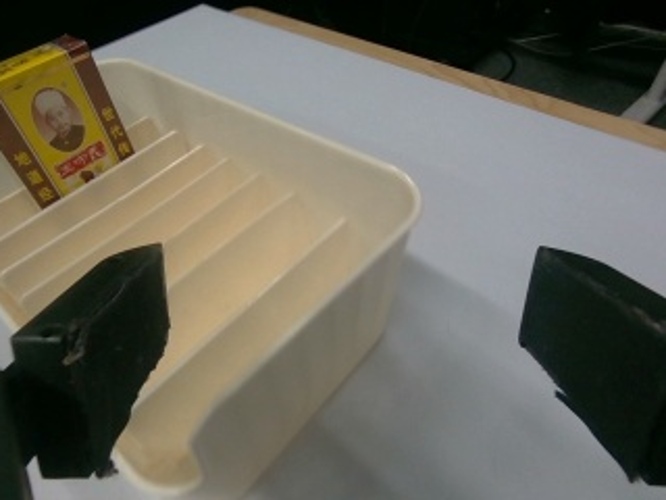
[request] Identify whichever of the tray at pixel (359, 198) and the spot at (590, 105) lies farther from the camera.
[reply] spot at (590, 105)
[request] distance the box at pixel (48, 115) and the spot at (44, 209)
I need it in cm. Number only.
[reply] 5.0
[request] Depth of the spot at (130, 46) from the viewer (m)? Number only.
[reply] 0.511
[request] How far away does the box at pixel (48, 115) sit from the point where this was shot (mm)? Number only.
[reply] 206
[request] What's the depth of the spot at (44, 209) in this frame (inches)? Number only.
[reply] 8.9
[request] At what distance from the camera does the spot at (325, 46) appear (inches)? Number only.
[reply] 18.9
